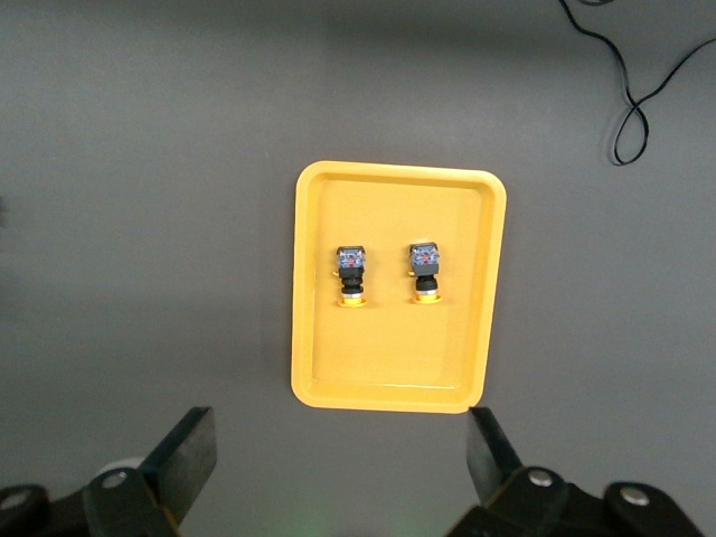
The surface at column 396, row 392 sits 62 cm from the camera.
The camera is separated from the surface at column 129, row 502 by 9 cm.
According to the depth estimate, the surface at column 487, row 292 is 57 cm from the camera.
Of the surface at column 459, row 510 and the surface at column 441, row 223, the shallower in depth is the surface at column 441, row 223.
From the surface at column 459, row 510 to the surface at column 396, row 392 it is 23 cm.
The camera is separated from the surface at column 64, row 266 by 59 cm.
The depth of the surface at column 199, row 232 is 58 cm.
